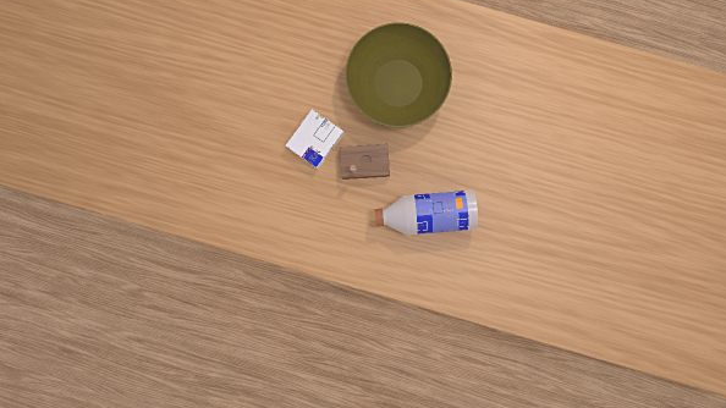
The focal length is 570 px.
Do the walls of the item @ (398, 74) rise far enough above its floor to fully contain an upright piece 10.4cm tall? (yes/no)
No.

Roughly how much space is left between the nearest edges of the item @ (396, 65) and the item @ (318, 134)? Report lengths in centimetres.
About 4.7cm.

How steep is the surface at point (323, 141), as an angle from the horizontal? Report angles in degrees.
About 0 deg.

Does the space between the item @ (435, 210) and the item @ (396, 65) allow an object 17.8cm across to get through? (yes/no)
No.

